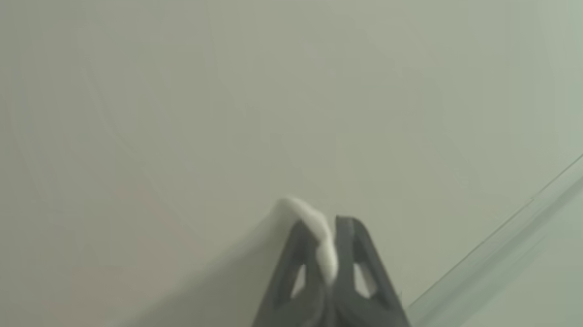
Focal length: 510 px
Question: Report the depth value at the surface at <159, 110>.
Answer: 34.5 centimeters.

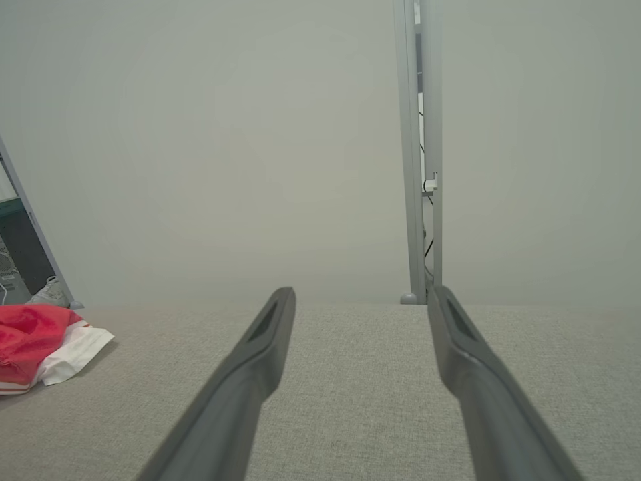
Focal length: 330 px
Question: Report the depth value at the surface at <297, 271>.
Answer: 75.8 centimeters.

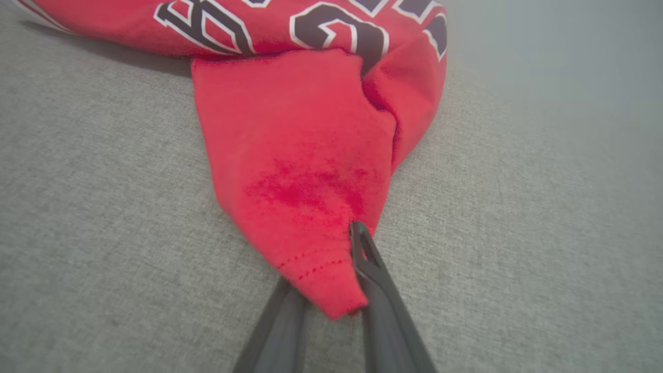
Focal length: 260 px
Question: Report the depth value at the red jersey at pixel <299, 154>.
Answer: 8.5 centimeters.

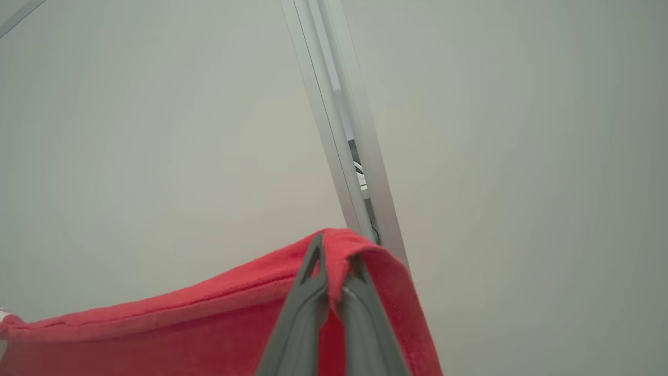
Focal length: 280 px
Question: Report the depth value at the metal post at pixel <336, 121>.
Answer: 39.4 centimeters.

